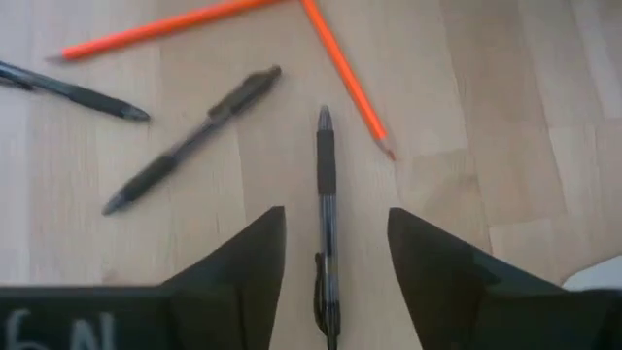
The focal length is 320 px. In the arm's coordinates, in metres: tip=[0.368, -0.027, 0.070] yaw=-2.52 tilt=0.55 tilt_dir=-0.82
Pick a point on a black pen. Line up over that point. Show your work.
Black pen: pixel (20, 78)
Going straight down, the gripper lands at: (340, 230)
Error right in the image ~ -0.212 m
Error up in the image ~ 0.100 m
Image right, in the arm's axes = (cos(yaw), sin(yaw)) = (cos(-2.52), sin(-2.52)) = (-0.813, -0.582)
Image up, in the arm's axes = (-sin(yaw), cos(yaw)) = (0.582, -0.813)
Move = error right * image right + error up * image up = -0.212 * (-0.813, -0.582) + 0.100 * (0.582, -0.813) = (0.231, 0.042) m
Goal = tip + move = (0.368, -0.027) + (0.231, 0.042) = (0.599, 0.015) m
Distance to move = sqrt(0.231**2 + 0.042**2) = 0.235 m
Lined up before the move (within 0.02 m)? 0.235 >= 0.02, so no
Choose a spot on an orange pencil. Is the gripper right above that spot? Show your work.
Orange pencil: pixel (365, 108)
Going straight down, the gripper lands at: (340, 230)
Error right in the image ~ 0.017 m
Error up in the image ~ 0.072 m
Image right, in the arm's axes = (cos(yaw), sin(yaw)) = (cos(-2.52), sin(-2.52)) = (-0.813, -0.582)
Image up, in the arm's axes = (-sin(yaw), cos(yaw)) = (0.582, -0.813)
Move = error right * image right + error up * image up = 0.017 * (-0.813, -0.582) + 0.072 * (0.582, -0.813) = (0.028, -0.068) m
Goal = tip + move = (0.368, -0.027) + (0.028, -0.068) = (0.396, -0.095) m
Distance to move = sqrt(0.028**2 + (-0.068)**2) = 0.074 m
Lined up (within 0.02 m)? 0.074 >= 0.02, so no
